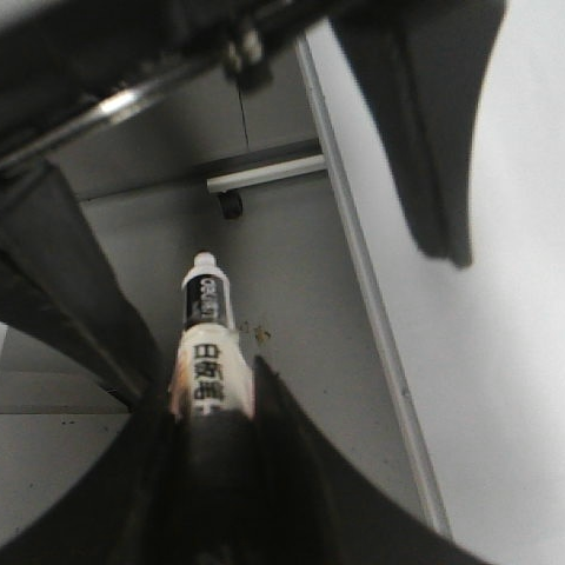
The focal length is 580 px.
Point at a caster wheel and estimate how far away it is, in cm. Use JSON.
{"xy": [232, 206], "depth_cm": 131.6}
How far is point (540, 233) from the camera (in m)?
0.32
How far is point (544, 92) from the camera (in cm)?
32.4
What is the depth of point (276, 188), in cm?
134.1
